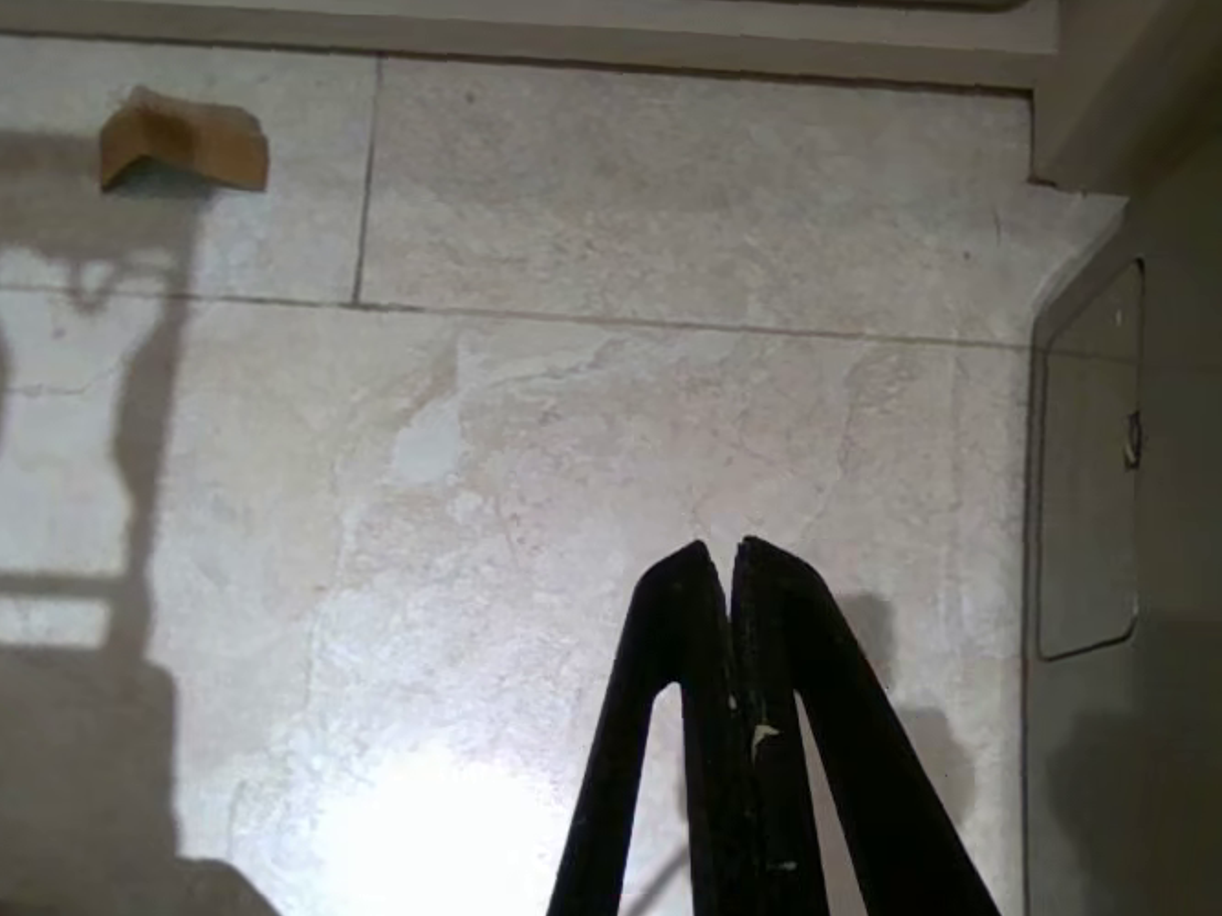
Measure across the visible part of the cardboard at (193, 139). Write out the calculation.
Real size ≈ 8.4 cm
Endpoints: (99, 139), (266, 139)
Size in the image = 266 − 99 = 167 px
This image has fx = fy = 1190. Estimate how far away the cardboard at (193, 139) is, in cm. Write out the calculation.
Distance from the camera = focal length × real size ÷ size in the image = 1190 × 8.4 ÷ 167 = 59.9 cm
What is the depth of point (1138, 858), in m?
0.461
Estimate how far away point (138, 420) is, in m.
0.619
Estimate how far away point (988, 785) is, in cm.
60.6
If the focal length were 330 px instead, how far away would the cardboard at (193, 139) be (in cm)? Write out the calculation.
Distance from the camera = focal length × real size ÷ size in the image = 330 × 8.4 ÷ 167 = 16.6 cm
